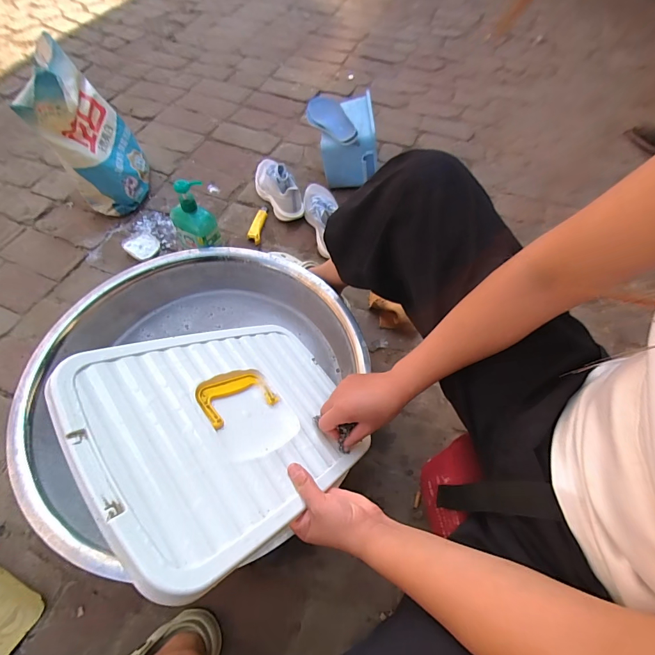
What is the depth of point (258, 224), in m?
1.01
